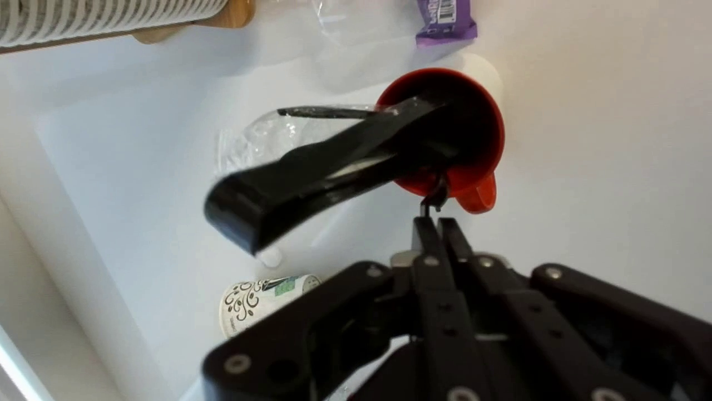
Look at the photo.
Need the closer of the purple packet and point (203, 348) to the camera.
purple packet
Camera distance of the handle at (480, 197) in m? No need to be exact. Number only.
0.30
